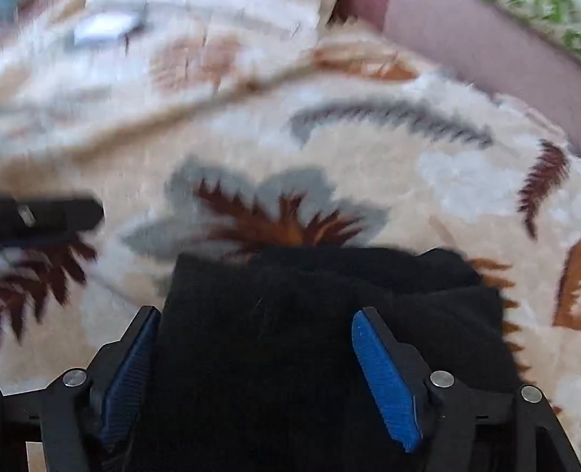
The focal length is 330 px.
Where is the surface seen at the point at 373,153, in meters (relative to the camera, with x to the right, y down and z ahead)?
(0.072, -0.070, 0.274)

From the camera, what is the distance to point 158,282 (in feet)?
0.604

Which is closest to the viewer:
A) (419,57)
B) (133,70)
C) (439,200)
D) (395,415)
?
(395,415)

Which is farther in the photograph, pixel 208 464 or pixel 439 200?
pixel 439 200

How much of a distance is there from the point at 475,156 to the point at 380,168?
4.74 inches

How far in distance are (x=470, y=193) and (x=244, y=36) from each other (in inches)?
12.66

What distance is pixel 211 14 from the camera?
373 millimetres

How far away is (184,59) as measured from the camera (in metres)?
0.322

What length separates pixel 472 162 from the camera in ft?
0.945

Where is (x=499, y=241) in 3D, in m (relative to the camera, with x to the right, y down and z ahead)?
(0.176, 0.007, 0.240)

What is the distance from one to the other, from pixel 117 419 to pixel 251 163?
0.213m

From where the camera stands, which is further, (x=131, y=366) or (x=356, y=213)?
(x=356, y=213)

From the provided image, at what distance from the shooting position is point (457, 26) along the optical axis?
369mm

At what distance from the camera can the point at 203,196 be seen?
0.740ft

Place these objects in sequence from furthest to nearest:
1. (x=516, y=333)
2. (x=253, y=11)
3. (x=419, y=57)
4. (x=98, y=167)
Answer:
(x=419, y=57) → (x=253, y=11) → (x=98, y=167) → (x=516, y=333)

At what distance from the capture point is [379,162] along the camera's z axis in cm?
26.9

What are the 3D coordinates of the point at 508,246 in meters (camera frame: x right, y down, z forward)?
(0.186, 0.010, 0.239)

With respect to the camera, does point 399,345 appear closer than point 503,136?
Yes

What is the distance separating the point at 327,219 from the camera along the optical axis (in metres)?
0.230

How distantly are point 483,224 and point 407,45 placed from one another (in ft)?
1.074

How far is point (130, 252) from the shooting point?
19.2cm

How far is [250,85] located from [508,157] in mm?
288

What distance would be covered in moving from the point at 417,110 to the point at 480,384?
0.290 meters
